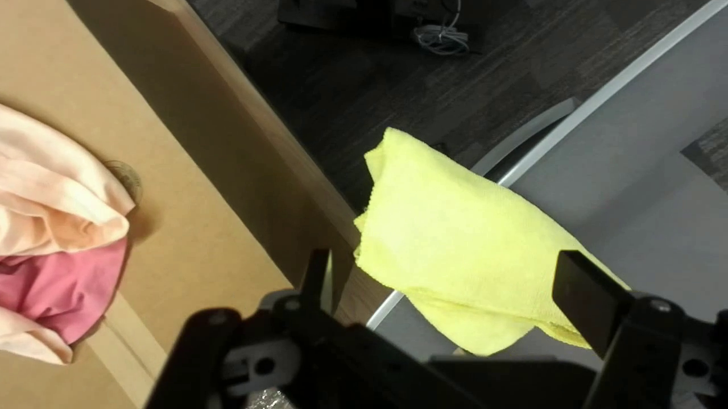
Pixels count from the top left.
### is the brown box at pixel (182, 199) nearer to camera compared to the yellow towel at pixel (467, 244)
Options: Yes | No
No

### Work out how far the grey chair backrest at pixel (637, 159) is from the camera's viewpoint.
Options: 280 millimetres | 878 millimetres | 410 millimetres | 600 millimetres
280 millimetres

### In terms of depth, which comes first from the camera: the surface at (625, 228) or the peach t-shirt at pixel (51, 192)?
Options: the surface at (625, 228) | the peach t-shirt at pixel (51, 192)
the peach t-shirt at pixel (51, 192)

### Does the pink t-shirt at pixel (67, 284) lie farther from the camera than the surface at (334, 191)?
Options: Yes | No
No

